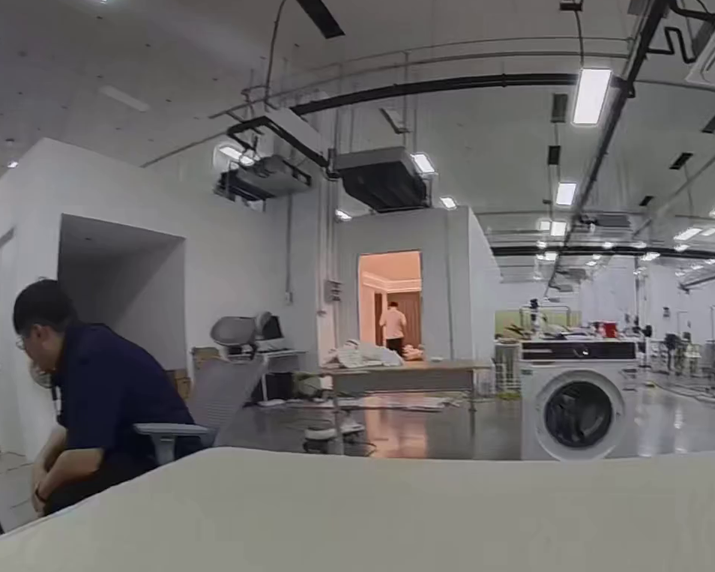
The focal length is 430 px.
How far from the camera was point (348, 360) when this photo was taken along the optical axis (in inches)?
87.99

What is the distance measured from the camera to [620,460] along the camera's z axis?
30.85 inches

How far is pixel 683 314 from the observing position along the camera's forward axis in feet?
20.552

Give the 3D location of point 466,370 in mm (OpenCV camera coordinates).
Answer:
(534, 413, 2018)

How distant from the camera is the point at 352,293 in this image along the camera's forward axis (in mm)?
7694

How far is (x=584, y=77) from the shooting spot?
3.542 meters

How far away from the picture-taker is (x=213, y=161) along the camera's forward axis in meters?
7.497

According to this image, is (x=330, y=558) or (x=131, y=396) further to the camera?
(x=131, y=396)

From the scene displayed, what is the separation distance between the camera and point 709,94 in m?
5.331

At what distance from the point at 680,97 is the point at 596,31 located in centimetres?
251.8

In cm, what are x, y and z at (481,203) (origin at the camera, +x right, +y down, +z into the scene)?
(259.9, -187.7, 905.6)

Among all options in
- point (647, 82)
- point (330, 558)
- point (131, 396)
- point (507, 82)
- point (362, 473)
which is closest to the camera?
point (330, 558)

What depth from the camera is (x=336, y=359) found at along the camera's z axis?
226.3 centimetres

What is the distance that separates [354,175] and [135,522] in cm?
606.3

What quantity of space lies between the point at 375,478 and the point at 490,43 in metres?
6.350

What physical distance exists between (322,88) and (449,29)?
232.9cm

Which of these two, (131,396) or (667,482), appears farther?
(131,396)

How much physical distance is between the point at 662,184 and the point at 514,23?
5117 millimetres

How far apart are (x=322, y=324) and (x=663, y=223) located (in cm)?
690.3

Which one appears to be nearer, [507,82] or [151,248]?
[507,82]

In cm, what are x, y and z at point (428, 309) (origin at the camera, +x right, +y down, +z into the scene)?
(118.3, 38.4, 712.0)

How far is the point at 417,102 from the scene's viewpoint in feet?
25.025

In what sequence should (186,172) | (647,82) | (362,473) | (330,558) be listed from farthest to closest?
(186,172) → (647,82) → (362,473) → (330,558)
